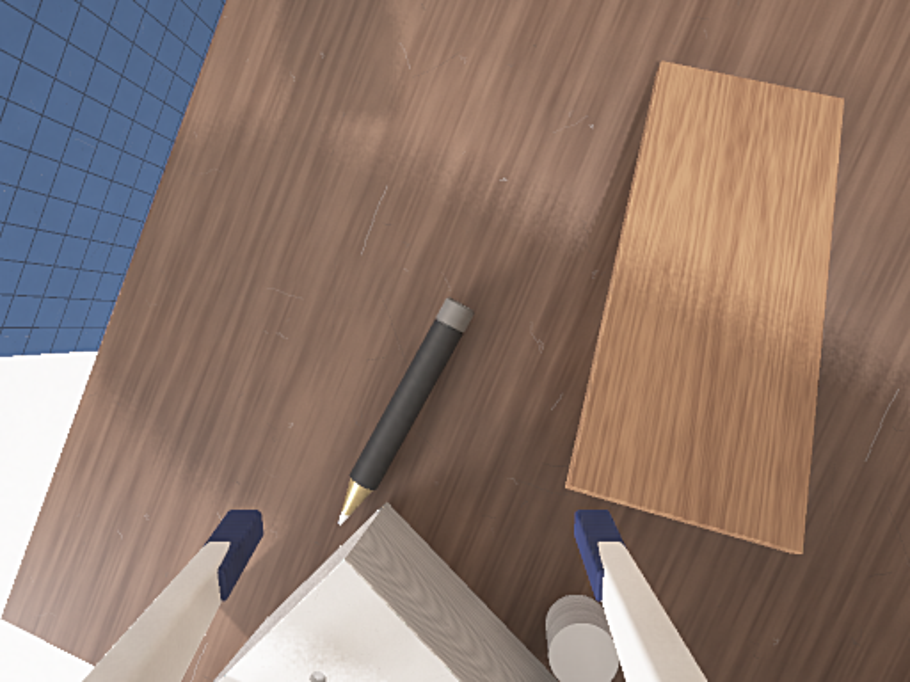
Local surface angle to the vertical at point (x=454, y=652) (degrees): 0°
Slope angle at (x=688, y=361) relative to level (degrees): 20°
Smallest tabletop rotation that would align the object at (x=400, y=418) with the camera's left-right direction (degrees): 61°
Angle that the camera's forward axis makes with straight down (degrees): 7°
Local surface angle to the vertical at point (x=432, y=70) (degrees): 90°
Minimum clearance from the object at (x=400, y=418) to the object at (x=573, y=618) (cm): 10.1 cm
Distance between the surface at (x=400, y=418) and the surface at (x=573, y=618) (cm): 11.7 cm
